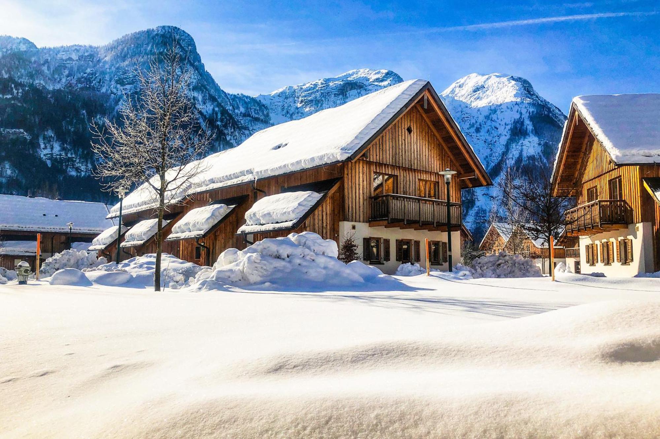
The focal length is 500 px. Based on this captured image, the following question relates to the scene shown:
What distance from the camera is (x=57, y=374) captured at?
3645 millimetres

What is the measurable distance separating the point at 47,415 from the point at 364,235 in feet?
61.7

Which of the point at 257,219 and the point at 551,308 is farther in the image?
the point at 257,219

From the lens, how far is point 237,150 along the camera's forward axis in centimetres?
3309

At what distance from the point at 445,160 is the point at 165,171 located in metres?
15.1

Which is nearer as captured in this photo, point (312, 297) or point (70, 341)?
point (70, 341)

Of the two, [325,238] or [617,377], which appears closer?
[617,377]

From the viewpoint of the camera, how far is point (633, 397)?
2.29 metres

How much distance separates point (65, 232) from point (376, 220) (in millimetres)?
41665

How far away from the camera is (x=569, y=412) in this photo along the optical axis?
2195 millimetres

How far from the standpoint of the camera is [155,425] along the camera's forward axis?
7.64 feet

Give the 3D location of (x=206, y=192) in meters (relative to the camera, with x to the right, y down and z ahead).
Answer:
(-6.97, -1.52, 28.14)

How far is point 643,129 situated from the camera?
22.3 metres

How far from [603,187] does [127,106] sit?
23.1 meters

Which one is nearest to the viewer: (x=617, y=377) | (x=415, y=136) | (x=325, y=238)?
(x=617, y=377)

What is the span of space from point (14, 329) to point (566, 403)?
5459mm

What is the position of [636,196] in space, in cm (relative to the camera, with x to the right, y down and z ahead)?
(1366, -101, 2220)

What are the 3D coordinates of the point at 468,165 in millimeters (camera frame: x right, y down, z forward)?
(7105, -2752, 25594)

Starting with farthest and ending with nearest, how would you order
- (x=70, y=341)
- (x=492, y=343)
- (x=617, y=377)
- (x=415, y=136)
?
(x=415, y=136)
(x=70, y=341)
(x=492, y=343)
(x=617, y=377)

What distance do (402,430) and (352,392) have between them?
430 millimetres

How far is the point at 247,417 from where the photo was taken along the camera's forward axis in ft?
7.64

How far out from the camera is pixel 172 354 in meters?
4.13

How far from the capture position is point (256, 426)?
2252 mm
